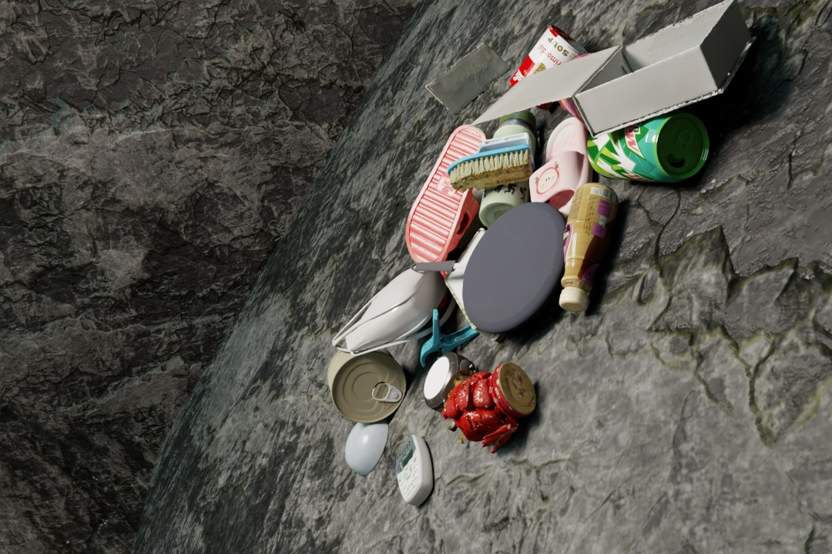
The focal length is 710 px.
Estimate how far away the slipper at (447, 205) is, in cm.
118.3
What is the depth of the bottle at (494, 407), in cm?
89.0
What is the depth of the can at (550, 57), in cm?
121.6
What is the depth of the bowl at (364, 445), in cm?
123.5
